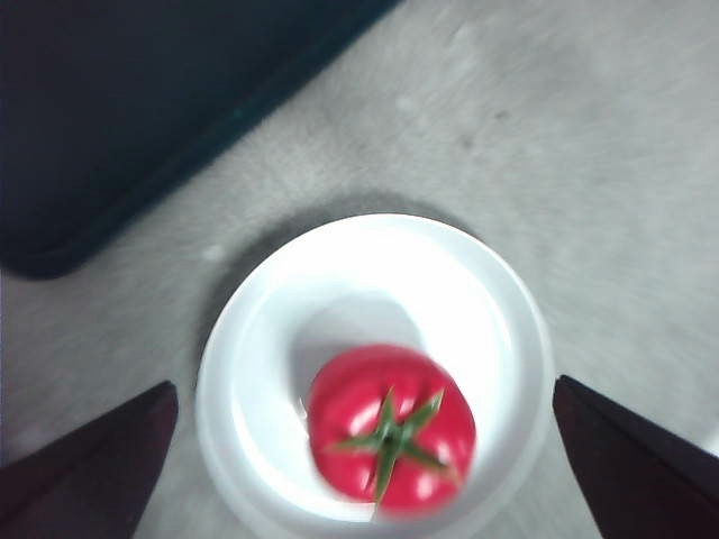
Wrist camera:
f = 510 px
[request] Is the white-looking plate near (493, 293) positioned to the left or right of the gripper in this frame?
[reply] right
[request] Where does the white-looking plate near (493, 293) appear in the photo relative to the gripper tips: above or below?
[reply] above
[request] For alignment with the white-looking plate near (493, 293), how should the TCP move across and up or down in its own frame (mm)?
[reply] 68 mm right and 39 mm down
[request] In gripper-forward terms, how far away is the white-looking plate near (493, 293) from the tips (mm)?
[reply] approximately 153 mm
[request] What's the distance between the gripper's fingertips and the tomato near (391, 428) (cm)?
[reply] approximately 10.8 cm
